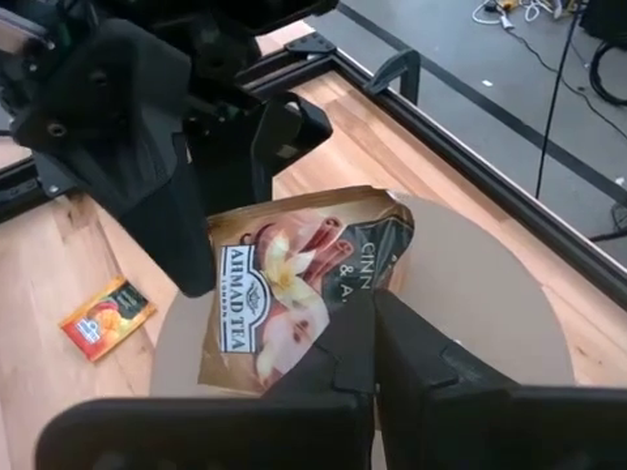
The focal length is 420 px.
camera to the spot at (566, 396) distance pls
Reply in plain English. The spot at (566, 396) sits 3.5 centimetres from the camera.
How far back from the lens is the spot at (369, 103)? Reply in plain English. The spot at (369, 103) sits 59.3 centimetres from the camera.
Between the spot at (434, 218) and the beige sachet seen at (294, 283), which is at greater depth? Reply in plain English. Of the spot at (434, 218) and the beige sachet seen at (294, 283), the one with the larger depth is the spot at (434, 218).
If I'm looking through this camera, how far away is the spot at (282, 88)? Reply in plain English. From where the picture was taken, the spot at (282, 88) is about 62.6 centimetres away.
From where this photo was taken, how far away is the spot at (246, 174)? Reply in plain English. The spot at (246, 174) appears at a camera distance of 17.8 centimetres.
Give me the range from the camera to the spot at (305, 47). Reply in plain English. The camera depth at the spot at (305, 47) is 65.0 centimetres.
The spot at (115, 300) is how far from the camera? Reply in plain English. In camera coordinates, the spot at (115, 300) has a depth of 44.0 centimetres.
